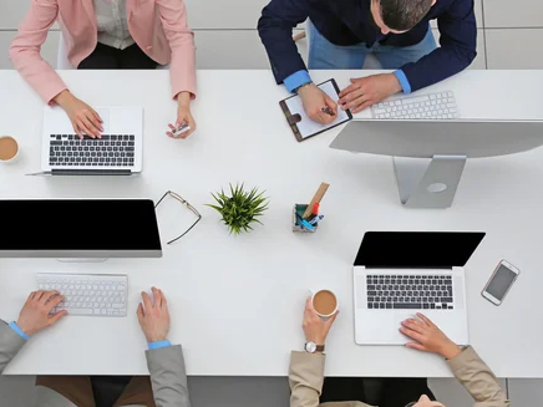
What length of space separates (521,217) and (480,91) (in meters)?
0.40

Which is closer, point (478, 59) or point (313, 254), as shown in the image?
point (313, 254)

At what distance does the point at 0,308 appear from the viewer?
1.59m

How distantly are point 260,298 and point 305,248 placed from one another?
19 centimetres

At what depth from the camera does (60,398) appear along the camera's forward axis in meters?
1.74

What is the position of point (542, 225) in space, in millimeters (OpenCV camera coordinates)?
(776, 64, 1756)

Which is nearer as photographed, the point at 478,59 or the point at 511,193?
the point at 511,193

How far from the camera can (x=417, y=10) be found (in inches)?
59.6

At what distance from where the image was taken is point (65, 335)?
159 cm

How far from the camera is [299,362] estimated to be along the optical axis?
5.22 feet

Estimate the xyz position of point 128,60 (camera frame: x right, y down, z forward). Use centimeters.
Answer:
(-51, -51, 210)

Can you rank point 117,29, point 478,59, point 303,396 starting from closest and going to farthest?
point 303,396 → point 117,29 → point 478,59

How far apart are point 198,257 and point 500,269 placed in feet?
2.77

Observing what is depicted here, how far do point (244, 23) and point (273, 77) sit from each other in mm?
960

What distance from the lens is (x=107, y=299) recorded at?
1.61 m

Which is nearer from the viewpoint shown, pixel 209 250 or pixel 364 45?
pixel 209 250

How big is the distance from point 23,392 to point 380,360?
1404mm

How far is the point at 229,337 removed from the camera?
5.29 ft

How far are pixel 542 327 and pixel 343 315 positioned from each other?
0.55 m

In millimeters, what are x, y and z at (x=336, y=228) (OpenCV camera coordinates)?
(186, 71, 1709)

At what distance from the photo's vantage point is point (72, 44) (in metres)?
1.97

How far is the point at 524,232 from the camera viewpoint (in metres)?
1.75

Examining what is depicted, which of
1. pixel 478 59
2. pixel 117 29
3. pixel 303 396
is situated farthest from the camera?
pixel 478 59
